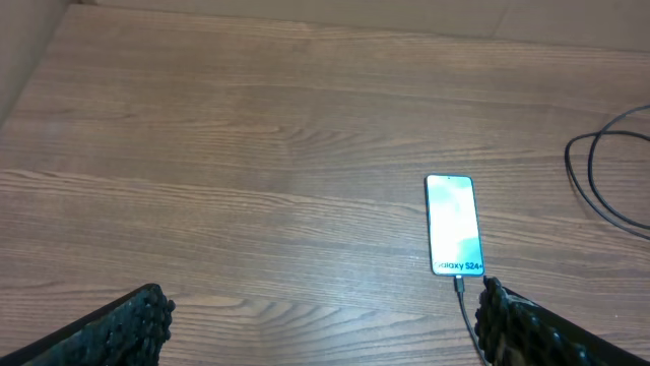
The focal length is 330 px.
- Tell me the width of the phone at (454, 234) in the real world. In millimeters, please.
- 77 mm
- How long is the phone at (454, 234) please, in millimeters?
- 155 mm
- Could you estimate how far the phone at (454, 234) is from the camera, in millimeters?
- 499 mm
